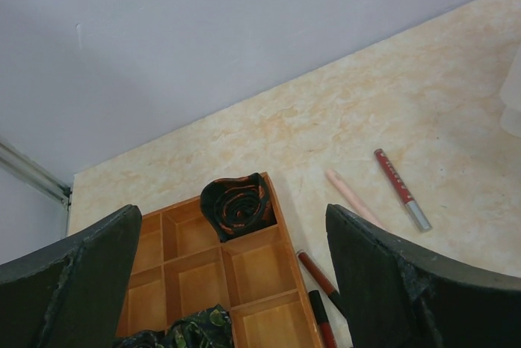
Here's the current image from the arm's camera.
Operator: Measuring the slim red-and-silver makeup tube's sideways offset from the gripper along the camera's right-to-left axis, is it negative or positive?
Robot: negative
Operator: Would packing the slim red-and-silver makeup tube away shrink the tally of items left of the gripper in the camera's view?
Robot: no
